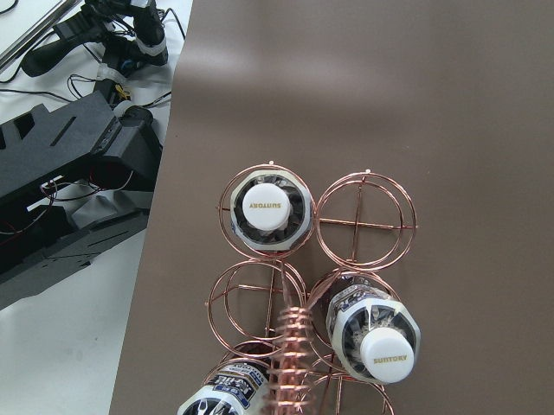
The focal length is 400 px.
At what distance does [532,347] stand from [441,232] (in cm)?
15.6

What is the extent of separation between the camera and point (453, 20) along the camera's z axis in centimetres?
45.8

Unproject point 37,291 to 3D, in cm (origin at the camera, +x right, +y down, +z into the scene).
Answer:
(-34.6, 11.8, 57.9)

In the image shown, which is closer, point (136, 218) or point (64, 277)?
point (136, 218)

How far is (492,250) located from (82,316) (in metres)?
0.556

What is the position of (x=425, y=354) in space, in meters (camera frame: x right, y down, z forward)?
(0.163, 0.161, 0.444)

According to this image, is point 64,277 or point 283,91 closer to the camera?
point 283,91

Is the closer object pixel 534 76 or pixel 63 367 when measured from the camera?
pixel 534 76

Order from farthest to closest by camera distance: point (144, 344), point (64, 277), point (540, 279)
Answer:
point (64, 277) > point (144, 344) > point (540, 279)

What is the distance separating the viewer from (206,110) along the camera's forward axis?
48.1 cm

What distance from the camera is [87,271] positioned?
0.593 meters

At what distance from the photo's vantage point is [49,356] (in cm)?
59.5

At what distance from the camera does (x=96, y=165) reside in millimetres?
507

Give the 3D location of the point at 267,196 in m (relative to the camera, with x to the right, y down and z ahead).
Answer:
(-0.006, -0.008, 0.254)

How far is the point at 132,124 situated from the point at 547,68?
482mm

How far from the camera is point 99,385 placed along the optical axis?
583 mm

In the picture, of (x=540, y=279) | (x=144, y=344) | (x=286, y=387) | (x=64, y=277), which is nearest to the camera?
(x=286, y=387)

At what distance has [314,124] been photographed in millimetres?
468

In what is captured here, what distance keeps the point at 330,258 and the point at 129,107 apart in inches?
13.96

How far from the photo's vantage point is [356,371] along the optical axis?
0.271m

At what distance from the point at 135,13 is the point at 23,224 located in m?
0.308

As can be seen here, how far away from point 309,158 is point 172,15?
0.322 metres

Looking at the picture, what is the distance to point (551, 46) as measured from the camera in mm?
444
